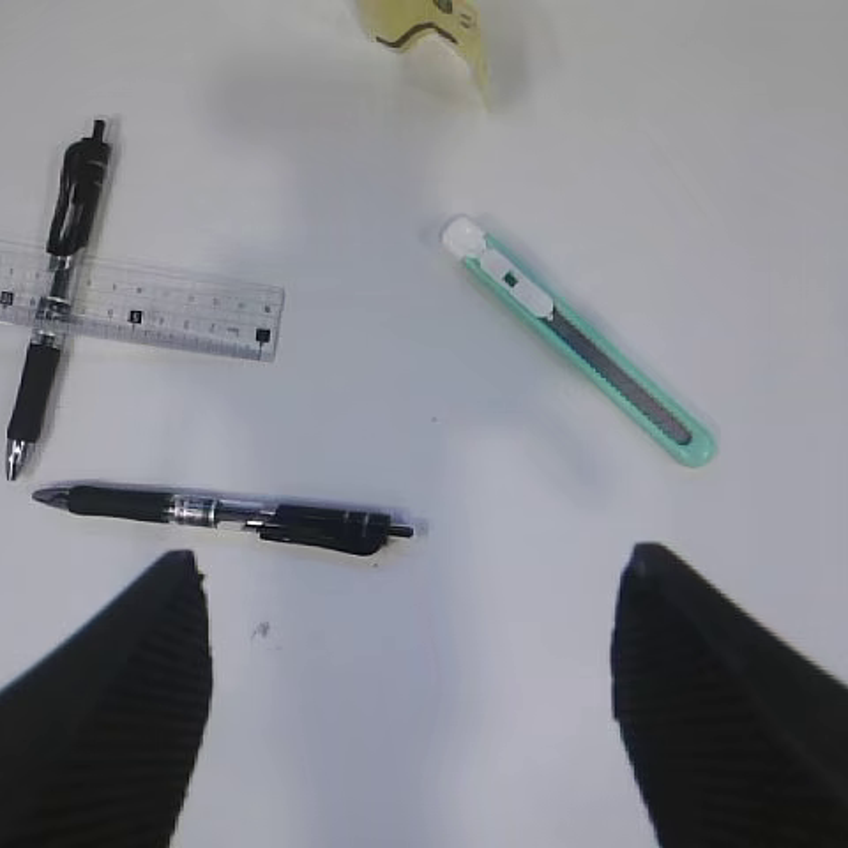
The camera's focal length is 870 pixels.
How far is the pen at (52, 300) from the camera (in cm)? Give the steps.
Real span ≈ 14.7 cm
Opposite edges: (9, 479), (96, 120)
Span in the image = sqrt((96 - 9)^2 + (479 - 120)^2) = 369 px
Distance = focal length * real span / span in the image = 870 * 14.7 / 369 = 34.7 cm
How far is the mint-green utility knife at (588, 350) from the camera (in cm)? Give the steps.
Real span ≈ 12.9 cm
Opposite edges: (448, 224), (709, 460)
Span in the image = sqrt((709 - 448)^2 + (460 - 224)^2) = 352 px
Distance = focal length * real span / span in the image = 870 * 12.9 / 352 = 31.9 cm
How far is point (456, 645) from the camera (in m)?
0.322
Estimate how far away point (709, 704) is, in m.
0.088
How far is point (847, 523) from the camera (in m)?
0.313
